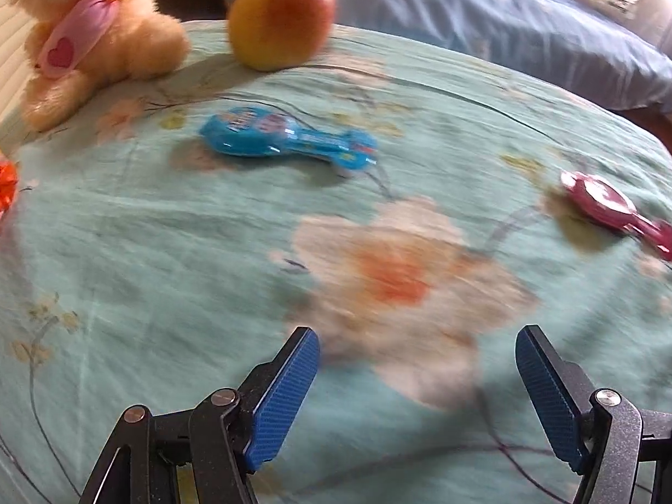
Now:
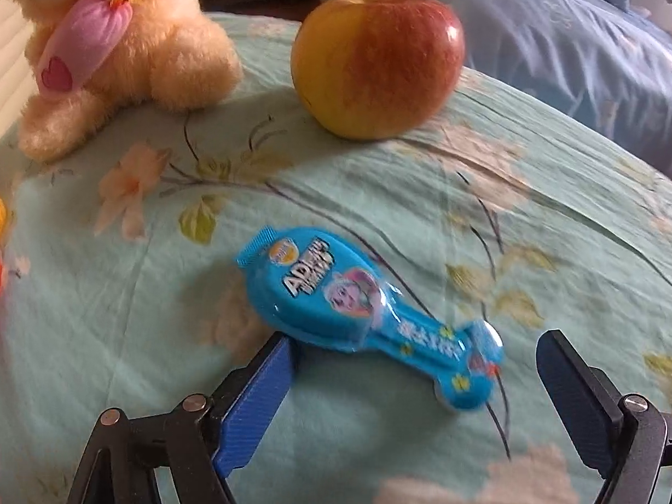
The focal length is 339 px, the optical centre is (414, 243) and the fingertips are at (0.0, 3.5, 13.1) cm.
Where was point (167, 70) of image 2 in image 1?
[141, 46]
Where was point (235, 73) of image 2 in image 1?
[187, 46]
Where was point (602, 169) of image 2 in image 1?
[455, 68]
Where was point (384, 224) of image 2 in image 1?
[291, 100]
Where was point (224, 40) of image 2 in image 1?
[178, 25]
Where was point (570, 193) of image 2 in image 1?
[424, 78]
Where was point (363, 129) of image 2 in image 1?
[275, 58]
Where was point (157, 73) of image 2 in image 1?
[133, 50]
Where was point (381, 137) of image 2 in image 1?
[287, 65]
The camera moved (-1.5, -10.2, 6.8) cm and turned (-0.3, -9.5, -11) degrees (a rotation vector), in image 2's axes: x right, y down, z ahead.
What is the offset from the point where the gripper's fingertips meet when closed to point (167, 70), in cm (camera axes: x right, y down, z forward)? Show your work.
Match in image 1: (141, 46)
Lens distortion: too large to triangulate
Depth by eye: about 14.4 cm
Right of the camera: about -15.0 cm
Down from the camera: about -10.5 cm
Offset = (right, down, depth) - fingertips = (-15.0, -10.5, 14.4) - (0.0, 3.5, 13.1) = (-15.0, -14.0, 1.3) cm
Would closing now pinch that exact spot? no
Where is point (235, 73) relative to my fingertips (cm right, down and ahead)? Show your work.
Match in image 1: (187, 46)
Lens distortion: too large to triangulate
Depth by eye: about 16.8 cm
Right of the camera: about -11.0 cm
Down from the camera: about -10.5 cm
Offset = (right, down, depth) - fingertips = (-11.0, -10.5, 16.8) - (0.0, 3.5, 13.1) = (-11.0, -14.0, 3.7) cm
Would closing now pinch that exact spot? no
